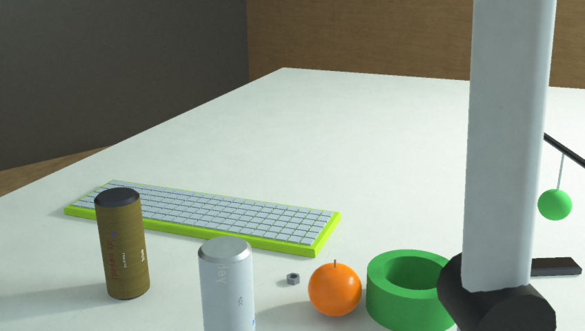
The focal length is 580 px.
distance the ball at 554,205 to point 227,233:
17.5 in
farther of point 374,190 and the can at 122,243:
point 374,190
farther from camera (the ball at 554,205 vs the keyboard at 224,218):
the keyboard
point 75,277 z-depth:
30.5 in
